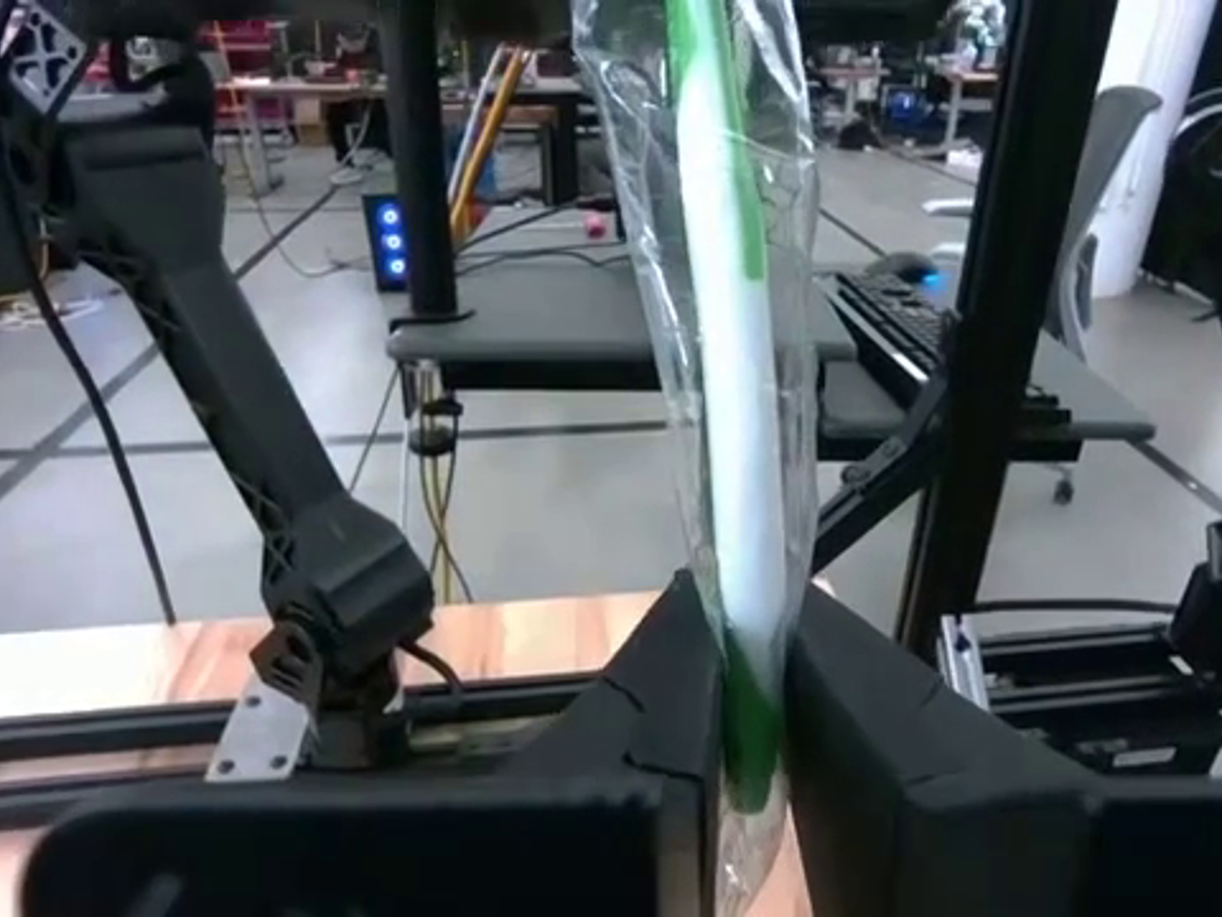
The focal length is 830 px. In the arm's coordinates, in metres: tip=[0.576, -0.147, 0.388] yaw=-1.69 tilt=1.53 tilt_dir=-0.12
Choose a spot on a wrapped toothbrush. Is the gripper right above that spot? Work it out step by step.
Wrapped toothbrush: at (731, 306)
Where the gripper would land: (745, 609)
Error right in the image ~ -0.005 m
Error up in the image ~ -0.005 m, after correcting for the viewing angle (in raw pixels, the point is above the landing spot)
Image right, in the arm's axes = (cos(yaw), sin(yaw)) = (cos(-1.69), sin(-1.69)) = (-0.119, -0.993)
Image up, in the arm's axes = (-sin(yaw), cos(yaw)) = (0.993, -0.119)
Move = error right * image right + error up * image up = -0.005 * (-0.119, -0.993) + (-0.005) * (0.993, -0.119) = (-0.004, 0.006) m
New position = tip + move = (0.576, -0.147) + (-0.004, 0.006) = (0.572, -0.141) m
Length of the move = sqrt((-0.004)**2 + 0.006**2) = 0.007 m
Lined up (within 0.02 m)? 0.007 < 0.02, so yes
